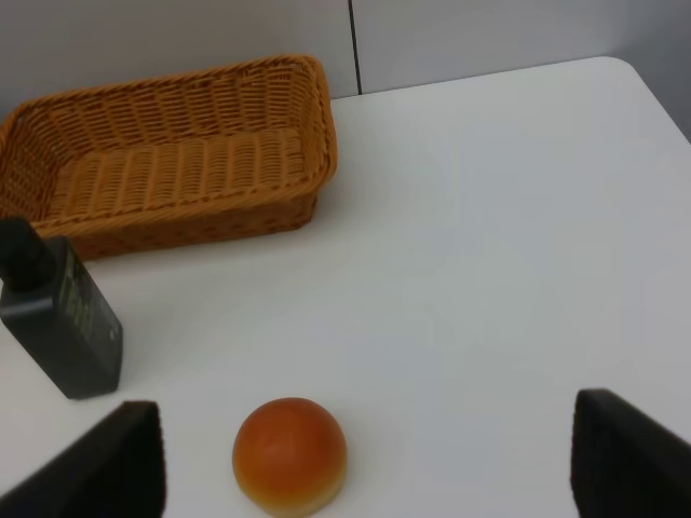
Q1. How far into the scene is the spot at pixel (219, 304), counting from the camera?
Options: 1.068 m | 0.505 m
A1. 0.505 m

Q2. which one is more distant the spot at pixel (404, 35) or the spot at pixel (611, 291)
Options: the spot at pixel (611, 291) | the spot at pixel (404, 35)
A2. the spot at pixel (404, 35)

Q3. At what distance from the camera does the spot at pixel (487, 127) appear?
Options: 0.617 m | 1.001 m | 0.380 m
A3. 0.617 m

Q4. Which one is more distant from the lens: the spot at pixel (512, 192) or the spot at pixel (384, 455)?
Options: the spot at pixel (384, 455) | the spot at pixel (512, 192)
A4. the spot at pixel (512, 192)

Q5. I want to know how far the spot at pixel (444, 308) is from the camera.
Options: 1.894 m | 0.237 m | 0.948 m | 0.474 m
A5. 0.474 m

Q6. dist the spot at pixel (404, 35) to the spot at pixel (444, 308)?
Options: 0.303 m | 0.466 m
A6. 0.303 m

